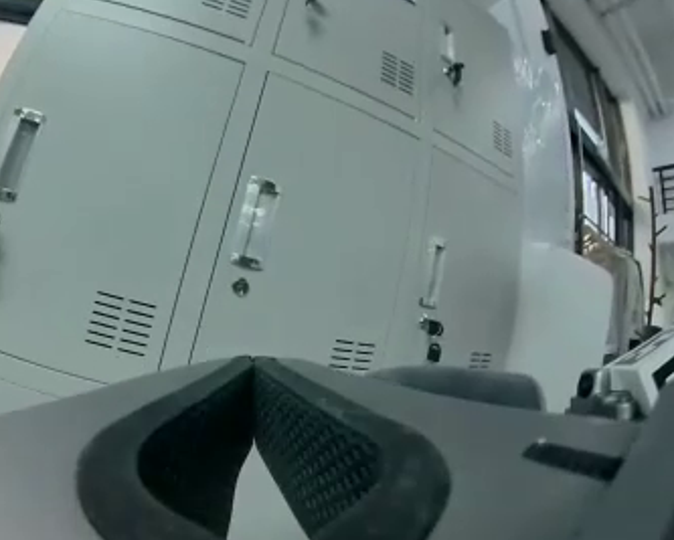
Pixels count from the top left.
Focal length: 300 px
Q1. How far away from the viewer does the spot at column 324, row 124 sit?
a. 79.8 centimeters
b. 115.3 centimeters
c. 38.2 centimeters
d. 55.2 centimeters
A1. c.

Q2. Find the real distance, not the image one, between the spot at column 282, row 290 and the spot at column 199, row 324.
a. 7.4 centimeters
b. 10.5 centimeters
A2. b.

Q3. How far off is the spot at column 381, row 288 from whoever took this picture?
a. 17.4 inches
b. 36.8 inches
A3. a.

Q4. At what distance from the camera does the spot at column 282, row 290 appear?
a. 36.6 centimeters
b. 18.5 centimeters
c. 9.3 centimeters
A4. a.

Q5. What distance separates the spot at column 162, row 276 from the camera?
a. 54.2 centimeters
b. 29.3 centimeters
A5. b.

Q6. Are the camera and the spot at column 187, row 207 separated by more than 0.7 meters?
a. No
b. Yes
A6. a.

